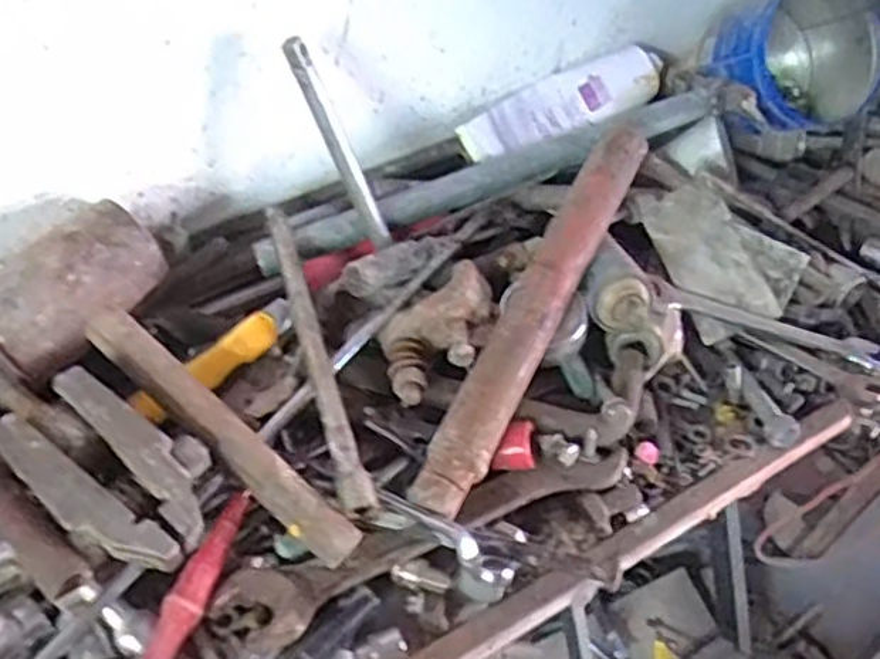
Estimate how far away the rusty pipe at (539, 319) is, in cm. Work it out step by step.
Edge pixels: (623, 126), (433, 510)
True size ≈ 31.3 cm
Size in the image = √((623 - 433)² + (510 - 126)²) = 428 px
Focal length ≈ 850 px
Depth = focal length · true size / size in the image = 850 · 31.3 / 428 = 62.2 cm
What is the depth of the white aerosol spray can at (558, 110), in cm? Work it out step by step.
Edge pixels: (459, 139), (663, 63)
True size ≈ 19.4 cm
Size in the image = √((663 - 459)² + (139 - 63)²) = 218 px
Depth = focal length · true size / size in the image = 850 · 19.4 / 218 = 75.6 cm
